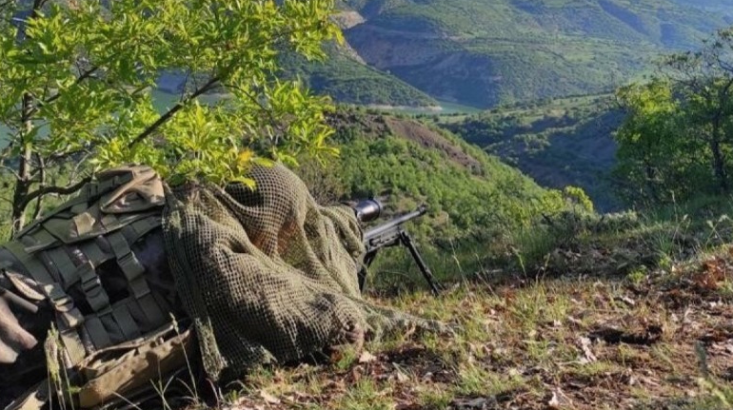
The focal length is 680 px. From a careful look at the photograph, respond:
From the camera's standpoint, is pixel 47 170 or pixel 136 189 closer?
pixel 136 189

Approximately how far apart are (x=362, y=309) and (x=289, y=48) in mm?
1488

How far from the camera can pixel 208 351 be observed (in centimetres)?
261

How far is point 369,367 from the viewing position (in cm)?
281

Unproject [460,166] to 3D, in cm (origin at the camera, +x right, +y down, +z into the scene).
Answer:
(943, -383, 6822)

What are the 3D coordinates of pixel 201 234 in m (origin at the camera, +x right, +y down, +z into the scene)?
(-0.66, 0.12, 2.71)

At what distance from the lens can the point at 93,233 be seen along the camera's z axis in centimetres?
267

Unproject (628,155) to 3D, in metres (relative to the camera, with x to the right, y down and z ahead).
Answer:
(12.31, -2.32, 31.91)

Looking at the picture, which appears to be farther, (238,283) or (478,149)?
(478,149)

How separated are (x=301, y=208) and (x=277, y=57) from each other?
128 centimetres

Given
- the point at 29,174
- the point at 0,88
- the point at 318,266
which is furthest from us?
the point at 29,174

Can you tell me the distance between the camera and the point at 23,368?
240 centimetres

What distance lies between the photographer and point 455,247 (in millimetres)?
6566

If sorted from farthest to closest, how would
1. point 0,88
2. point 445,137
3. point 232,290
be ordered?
point 445,137 > point 0,88 > point 232,290

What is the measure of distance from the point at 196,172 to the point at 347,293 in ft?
2.96

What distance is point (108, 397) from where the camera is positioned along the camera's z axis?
2.46m

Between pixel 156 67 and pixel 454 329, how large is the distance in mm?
1985

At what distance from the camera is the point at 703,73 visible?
2792 centimetres

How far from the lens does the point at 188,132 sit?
3257 millimetres

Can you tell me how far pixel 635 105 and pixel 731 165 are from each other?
6.75m

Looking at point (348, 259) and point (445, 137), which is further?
point (445, 137)

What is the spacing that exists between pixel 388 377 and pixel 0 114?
228cm

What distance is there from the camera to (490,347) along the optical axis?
2.88 m
